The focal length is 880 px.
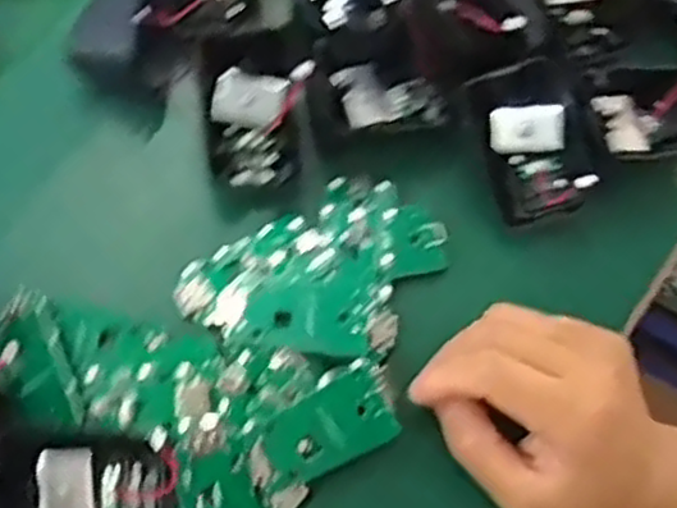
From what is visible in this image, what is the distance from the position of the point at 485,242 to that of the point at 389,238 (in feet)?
0.145

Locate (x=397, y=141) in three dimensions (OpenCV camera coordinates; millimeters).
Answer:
(26, -50, 396)

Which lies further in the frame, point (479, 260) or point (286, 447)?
point (479, 260)

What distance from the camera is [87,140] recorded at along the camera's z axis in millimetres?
432

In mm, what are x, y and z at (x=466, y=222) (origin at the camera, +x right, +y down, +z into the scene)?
(58, -14, 401)

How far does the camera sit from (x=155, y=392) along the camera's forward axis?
1.183 feet

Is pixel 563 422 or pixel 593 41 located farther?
pixel 593 41

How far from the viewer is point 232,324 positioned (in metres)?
0.367

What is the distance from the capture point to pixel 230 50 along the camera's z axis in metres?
0.383

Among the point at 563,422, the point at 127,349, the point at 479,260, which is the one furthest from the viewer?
the point at 479,260

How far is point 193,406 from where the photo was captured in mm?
356

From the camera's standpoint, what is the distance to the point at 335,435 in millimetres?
354

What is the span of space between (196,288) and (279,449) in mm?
80

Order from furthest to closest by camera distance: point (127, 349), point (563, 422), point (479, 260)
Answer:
point (479, 260) > point (127, 349) > point (563, 422)

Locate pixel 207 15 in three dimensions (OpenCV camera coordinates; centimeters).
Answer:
(-6.2, -11.3, 41.8)

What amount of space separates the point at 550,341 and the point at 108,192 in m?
0.228

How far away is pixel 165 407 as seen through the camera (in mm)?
360

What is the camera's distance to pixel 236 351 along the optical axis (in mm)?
368

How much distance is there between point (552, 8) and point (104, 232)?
24.6cm

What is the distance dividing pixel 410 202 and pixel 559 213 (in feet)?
0.220

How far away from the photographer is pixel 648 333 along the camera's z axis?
724mm

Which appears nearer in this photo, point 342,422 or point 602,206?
point 342,422
